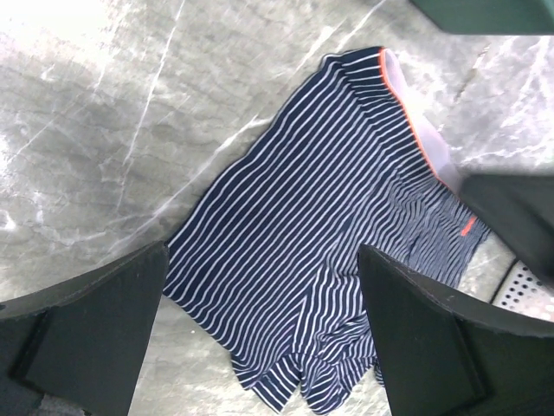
(1) Estimate the camera's range to the striped fabric seen at <339, 177>.
(A) 24.8 cm
(B) 41.8 cm
Solution: A
(2) Determine the left-right offset of the striped fabric seen at <339, 177> from the fingertips.
(A) left by 5.1 cm
(B) right by 5.1 cm
Solution: B
